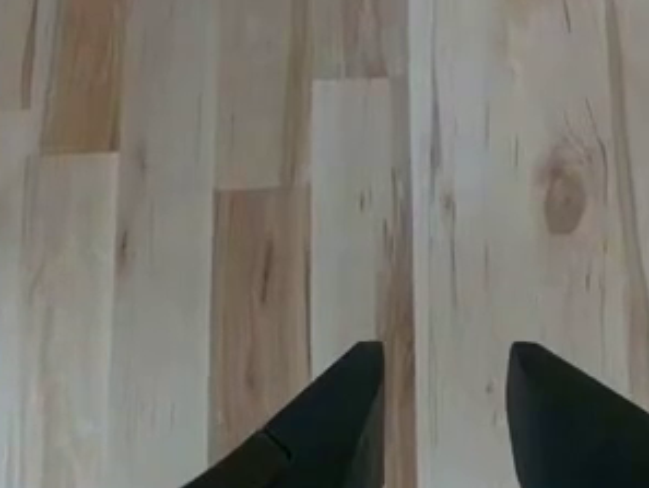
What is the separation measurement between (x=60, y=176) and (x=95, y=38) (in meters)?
0.067

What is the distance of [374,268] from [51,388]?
0.150m

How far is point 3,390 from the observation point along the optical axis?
1.051 feet

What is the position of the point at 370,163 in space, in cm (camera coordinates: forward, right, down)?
(31.2, 2.1, -3.6)

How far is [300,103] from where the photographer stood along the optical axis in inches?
12.65

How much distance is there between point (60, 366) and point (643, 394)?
0.815 ft

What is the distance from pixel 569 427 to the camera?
7.6 cm

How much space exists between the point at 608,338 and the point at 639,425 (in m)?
0.229

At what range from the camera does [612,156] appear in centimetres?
29.6

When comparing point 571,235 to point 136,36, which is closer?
point 571,235

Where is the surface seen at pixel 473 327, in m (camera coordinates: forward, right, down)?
(0.294, 0.063, 0.035)

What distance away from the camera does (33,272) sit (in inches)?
12.89

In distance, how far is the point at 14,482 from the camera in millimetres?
313

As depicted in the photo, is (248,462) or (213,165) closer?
(248,462)

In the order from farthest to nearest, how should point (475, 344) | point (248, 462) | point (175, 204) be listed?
point (175, 204) → point (475, 344) → point (248, 462)

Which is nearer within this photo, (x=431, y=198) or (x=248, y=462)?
(x=248, y=462)

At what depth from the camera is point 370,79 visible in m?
0.318

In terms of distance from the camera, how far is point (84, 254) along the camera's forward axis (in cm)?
32.5

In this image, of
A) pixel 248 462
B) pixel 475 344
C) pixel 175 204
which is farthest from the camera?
pixel 175 204

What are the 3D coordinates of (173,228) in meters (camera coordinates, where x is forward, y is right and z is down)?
(0.321, -0.066, -0.007)

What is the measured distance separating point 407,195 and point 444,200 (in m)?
0.016

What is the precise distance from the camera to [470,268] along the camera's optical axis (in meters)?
0.298

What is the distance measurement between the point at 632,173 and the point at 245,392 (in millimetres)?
190
